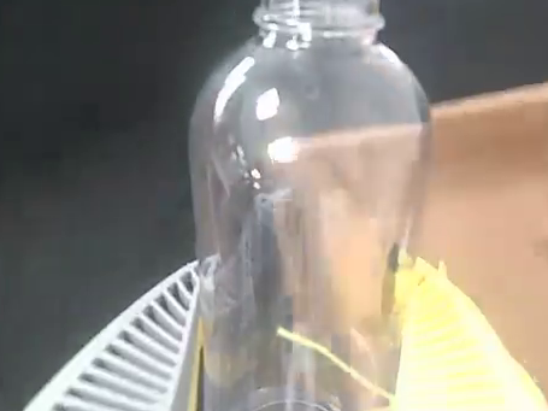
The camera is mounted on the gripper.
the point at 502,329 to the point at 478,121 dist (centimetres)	10.8
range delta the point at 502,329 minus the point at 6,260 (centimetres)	-4.4
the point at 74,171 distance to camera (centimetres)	33.9
